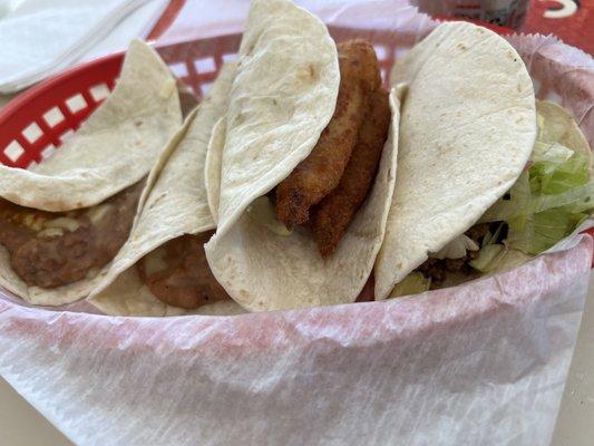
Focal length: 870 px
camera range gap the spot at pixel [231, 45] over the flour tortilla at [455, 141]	20 centimeters
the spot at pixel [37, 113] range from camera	59 centimeters
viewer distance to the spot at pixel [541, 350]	38 centimeters
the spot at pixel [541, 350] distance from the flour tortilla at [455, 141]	11 centimeters
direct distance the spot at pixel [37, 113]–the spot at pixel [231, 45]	14 centimeters
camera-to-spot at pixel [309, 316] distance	38 centimeters
